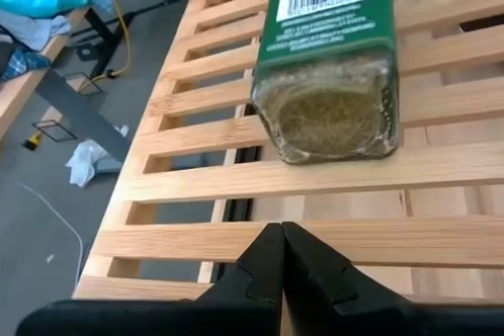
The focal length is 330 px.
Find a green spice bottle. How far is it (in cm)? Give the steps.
Pixel: (326, 82)
Opposite edges: (254, 81), (397, 81)
Apparent size = 397 - 254 = 143 px
Actual size ≈ 4.0 cm
Depth = focal length · actual size / apparent size = 330 · 4.0 / 143 = 9.2 cm
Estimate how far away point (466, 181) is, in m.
0.10
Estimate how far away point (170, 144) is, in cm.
15.9
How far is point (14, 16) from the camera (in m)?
0.80
